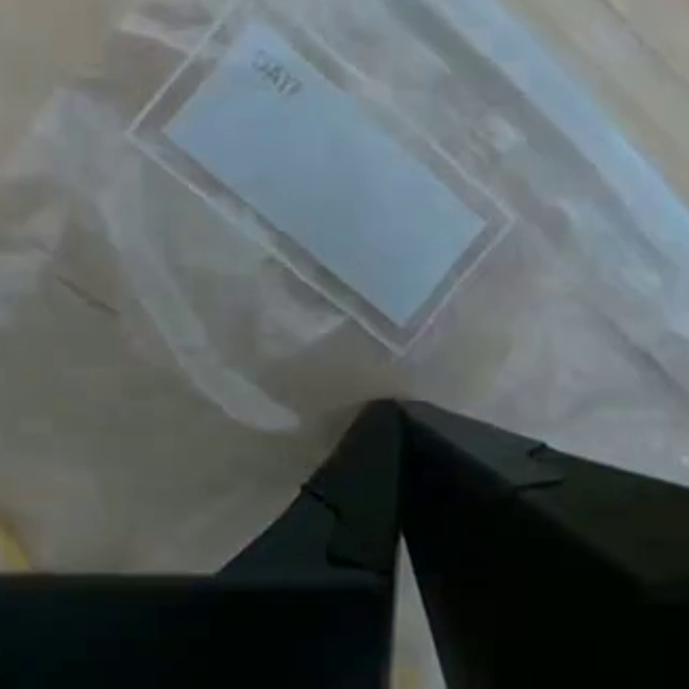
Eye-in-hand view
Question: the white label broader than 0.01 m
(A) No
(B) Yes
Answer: B

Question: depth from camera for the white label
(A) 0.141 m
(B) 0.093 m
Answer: B

